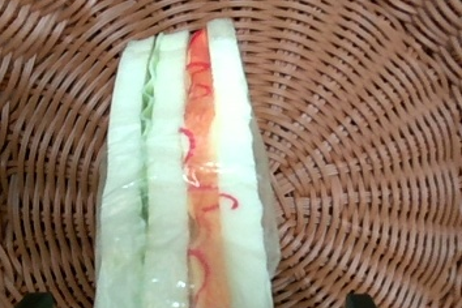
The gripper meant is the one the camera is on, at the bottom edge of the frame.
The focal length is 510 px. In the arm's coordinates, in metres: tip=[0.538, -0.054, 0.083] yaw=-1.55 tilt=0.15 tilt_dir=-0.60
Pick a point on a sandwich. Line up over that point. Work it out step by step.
Sandwich: pixel (185, 227)
Spot straight below the gripper: (203, 304)
Gap right in the picture ≈ -0.005 m
Gap up in the picture ≈ 0.028 m
Picture right, in the arm's axes = (cos(yaw), sin(yaw)) = (cos(-1.55), sin(-1.55)) = (0.021, -1.000)
Picture up, in the arm's axes = (-sin(yaw), cos(yaw)) = (1.000, 0.021)
Move = gap right × picture right + gap up × picture up = -0.005 × (0.021, -1.000) + 0.028 × (1.000, 0.021) = (0.028, 0.006) m
Target = tip + move = (0.538, -0.054) + (0.028, 0.006) = (0.566, -0.048) m
Length of the move = √(0.028² + 0.006²) = 0.029 m
Lined up already (within 0.02 m)? 0.029 ≥ 0.02, so no
